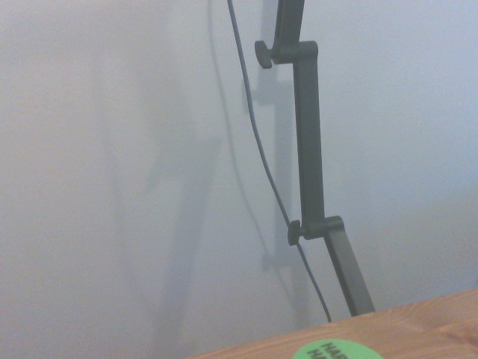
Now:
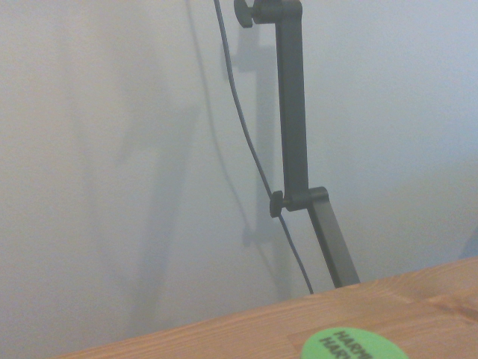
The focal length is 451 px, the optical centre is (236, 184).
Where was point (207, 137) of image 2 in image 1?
[228, 167]
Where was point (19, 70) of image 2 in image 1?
[56, 108]
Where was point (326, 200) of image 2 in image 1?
[342, 229]
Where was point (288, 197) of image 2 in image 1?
[305, 226]
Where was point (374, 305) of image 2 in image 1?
[387, 333]
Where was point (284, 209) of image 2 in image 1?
[301, 238]
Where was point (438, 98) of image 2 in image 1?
[452, 128]
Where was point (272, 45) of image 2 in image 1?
[290, 81]
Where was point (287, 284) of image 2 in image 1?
[304, 308]
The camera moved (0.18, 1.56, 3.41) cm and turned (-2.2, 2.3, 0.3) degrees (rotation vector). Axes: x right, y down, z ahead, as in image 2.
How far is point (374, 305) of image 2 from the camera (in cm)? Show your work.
Same point in image 1: (387, 333)
Lens distortion: small
Corrected for the turn = (387, 333) rotated by (2.2, -2.3, -0.3) degrees = (366, 312)
Shift in x = 366 - 374 = -8 px, too small to triangulate
Depth ≈ 42.6 cm
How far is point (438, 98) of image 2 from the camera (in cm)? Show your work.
Same point in image 1: (452, 128)
Lens distortion: small
Corrected for the turn = (452, 128) rotated by (2.2, -2.3, -0.3) degrees = (431, 110)
Shift in y = 110 - 98 = 12 px
Pixels from centre = 110 - 184 = -74 px
Depth = (focal length × move down - pixels from centre × move ahead) / shift = (451 × 1.56 - (-74) × 3.41) / 12 = (703.56 - (-252.34)) / 12 = 955.9 / 12 = 79.7 cm
